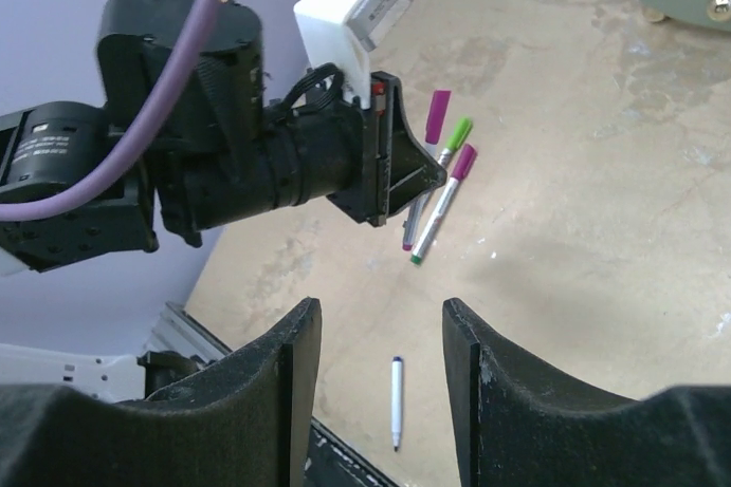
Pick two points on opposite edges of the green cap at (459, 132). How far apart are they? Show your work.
Actual span ~ 4.2 cm
Edges: (450, 150), (468, 118)
Apparent span = sqrt((468 - 450)**2 + (150 - 118)**2) = 37 px
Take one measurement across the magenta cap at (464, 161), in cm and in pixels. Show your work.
Actual span ~ 3.9 cm
Edges: (457, 178), (472, 145)
Apparent span = sqrt((472 - 457)**2 + (178 - 145)**2) = 36 px
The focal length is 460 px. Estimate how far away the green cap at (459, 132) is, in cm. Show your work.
Distance = focal length * actual span / apparent span = 460 * 4.2 / 37 = 52.2 cm
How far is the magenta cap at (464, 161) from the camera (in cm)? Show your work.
Distance = focal length * actual span / apparent span = 460 * 3.9 / 36 = 49.8 cm
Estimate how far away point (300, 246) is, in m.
0.616
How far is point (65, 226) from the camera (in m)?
0.225
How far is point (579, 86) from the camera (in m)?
0.446
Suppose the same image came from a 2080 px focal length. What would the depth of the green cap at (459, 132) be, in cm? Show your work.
Distance = focal length * actual span / apparent span = 2080 * 4.2 / 37 = 236.1 cm
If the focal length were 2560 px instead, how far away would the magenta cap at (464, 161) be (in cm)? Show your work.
Distance = focal length * actual span / apparent span = 2560 * 3.9 / 36 = 277.3 cm
